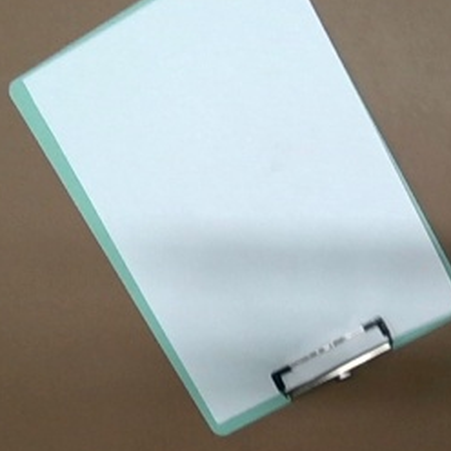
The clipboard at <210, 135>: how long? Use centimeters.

About 30.9 centimeters, I think.

